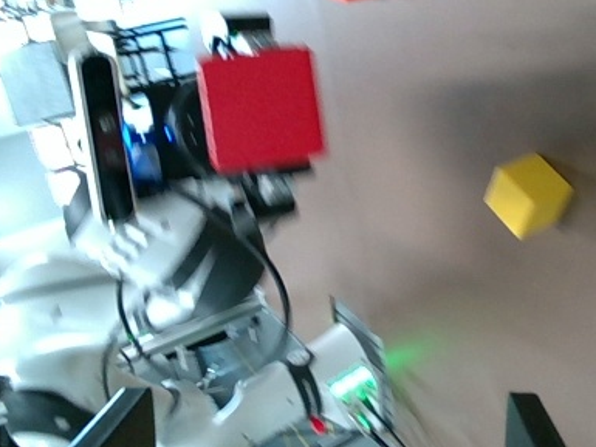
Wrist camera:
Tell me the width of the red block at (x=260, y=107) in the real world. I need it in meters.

approx. 0.041 m

